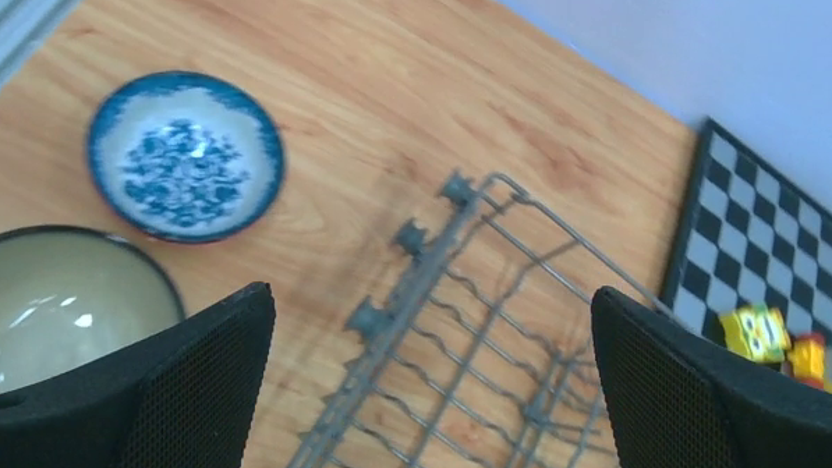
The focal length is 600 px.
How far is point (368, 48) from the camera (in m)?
0.56
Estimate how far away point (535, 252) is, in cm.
55.6
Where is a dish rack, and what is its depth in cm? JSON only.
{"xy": [457, 453], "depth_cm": 45.8}
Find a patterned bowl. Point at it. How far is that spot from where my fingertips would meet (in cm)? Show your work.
Where the fingertips would meet: at (430, 297), depth ≈ 14.9 cm
Patterned bowl: at (181, 145), depth ≈ 42.2 cm
Ahead = object depth - fingertip depth = 42.2 - 14.9 = 27.3 cm
Right of the fingertips ≈ -17.6 cm
Down from the fingertips ≈ -7.2 cm
Distance = √(ahead² + right² + down²) = √(27.3² + (-17.6)² + (-7.2)²) = 33.3 cm
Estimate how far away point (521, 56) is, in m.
0.64
